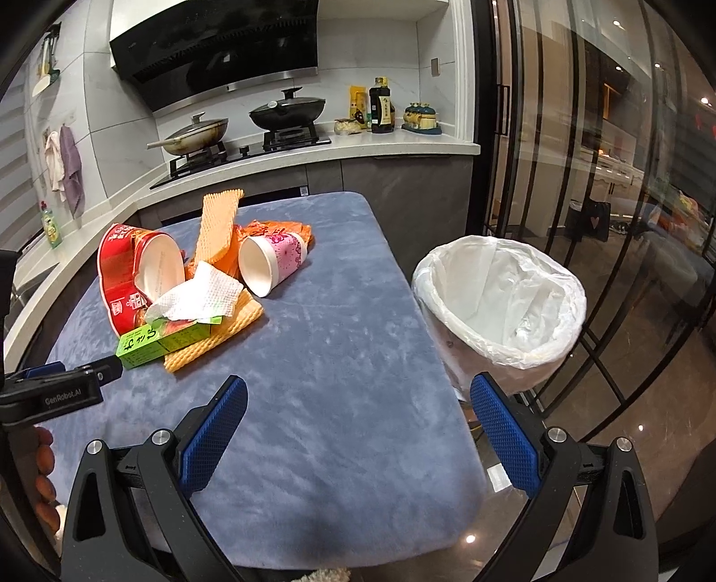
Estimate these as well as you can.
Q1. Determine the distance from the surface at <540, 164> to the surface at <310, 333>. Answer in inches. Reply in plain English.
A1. Estimated: 32.5 inches.

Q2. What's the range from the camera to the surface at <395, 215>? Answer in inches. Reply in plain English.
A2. That's 40.0 inches.

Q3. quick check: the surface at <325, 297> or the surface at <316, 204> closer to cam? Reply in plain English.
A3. Going with the surface at <325, 297>.

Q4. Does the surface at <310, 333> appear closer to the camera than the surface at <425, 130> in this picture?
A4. Yes

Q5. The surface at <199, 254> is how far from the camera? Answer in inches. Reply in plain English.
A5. Approximately 12.5 inches.

